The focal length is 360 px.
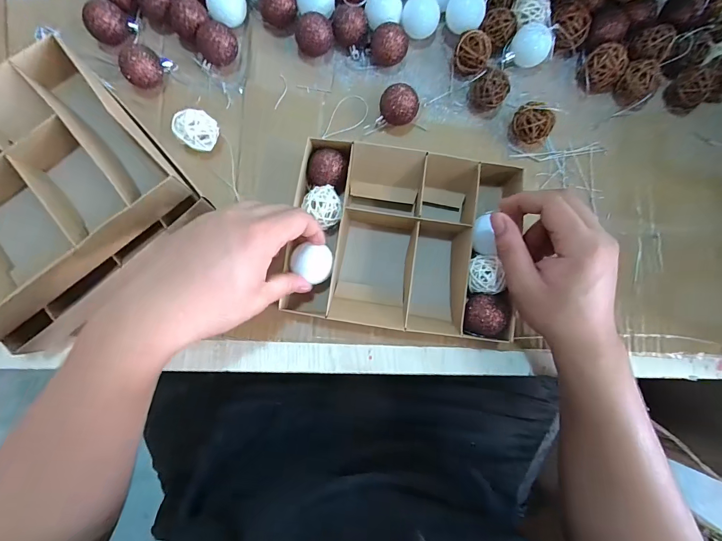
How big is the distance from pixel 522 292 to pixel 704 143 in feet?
0.984

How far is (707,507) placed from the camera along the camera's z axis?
1.150 meters

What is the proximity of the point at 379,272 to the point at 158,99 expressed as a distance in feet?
0.964

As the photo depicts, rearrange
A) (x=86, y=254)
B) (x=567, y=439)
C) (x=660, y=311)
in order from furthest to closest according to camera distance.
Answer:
1. (x=660, y=311)
2. (x=567, y=439)
3. (x=86, y=254)

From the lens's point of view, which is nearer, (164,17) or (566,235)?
(566,235)

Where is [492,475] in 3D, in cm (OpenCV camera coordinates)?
(15.4, 24.1, 42.7)

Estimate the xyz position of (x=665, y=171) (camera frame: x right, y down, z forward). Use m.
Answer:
(0.314, -0.103, 0.374)

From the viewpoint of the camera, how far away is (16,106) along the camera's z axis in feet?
1.013

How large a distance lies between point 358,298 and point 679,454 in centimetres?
50.2

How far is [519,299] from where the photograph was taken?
29.6 centimetres

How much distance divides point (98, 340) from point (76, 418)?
0.058 meters

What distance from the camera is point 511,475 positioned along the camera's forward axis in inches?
17.22

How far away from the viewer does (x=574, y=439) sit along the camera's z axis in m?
0.326

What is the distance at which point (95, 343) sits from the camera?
231mm

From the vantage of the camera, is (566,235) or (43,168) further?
(43,168)

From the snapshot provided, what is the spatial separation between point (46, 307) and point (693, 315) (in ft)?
2.005

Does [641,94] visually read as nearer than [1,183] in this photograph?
No

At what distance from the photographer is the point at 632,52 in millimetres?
380

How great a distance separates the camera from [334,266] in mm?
327

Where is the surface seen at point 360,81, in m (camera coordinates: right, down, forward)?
(-0.001, -0.200, 0.384)

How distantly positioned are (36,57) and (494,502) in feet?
1.950

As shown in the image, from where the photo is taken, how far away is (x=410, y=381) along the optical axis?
481 millimetres

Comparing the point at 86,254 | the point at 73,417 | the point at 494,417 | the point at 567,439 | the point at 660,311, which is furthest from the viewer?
the point at 494,417
